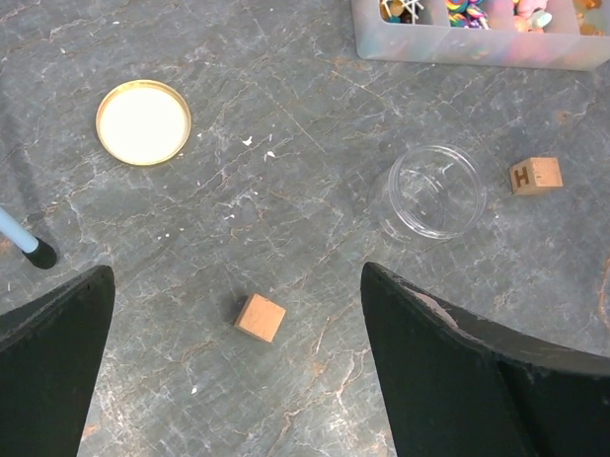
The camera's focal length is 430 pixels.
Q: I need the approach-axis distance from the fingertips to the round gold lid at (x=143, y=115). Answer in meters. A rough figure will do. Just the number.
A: 0.25
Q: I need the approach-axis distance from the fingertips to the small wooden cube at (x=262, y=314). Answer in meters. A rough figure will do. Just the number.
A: 0.08
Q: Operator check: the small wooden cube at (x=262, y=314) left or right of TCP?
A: right
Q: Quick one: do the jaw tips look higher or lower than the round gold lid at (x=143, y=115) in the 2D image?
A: lower
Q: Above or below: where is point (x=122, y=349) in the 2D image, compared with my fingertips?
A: below
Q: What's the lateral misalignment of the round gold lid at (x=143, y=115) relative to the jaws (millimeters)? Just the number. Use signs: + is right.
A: -88
